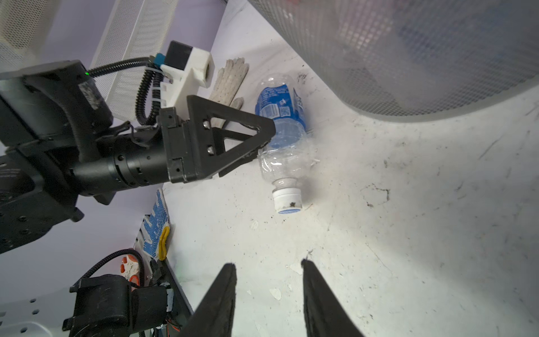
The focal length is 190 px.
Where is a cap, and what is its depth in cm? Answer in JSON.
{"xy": [287, 197], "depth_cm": 20.7}
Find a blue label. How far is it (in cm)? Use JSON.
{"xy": [274, 107], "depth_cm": 22.5}
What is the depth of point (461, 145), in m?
0.151
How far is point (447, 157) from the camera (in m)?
0.155
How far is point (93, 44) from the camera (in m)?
0.436
